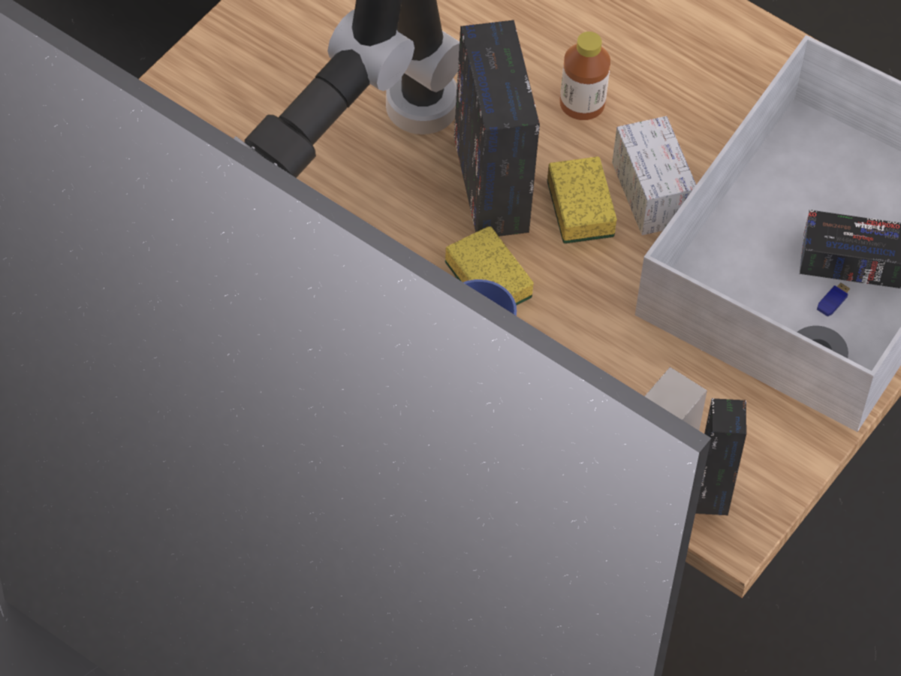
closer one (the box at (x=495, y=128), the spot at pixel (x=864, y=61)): the box at (x=495, y=128)
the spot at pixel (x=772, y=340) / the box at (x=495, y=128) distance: 1.3 ft
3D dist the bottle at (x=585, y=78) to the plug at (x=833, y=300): 1.3 ft
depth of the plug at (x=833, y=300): 11.3 ft
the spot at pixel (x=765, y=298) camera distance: 11.3 ft
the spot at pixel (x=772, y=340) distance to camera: 10.9 ft
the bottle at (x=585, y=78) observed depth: 11.6 ft
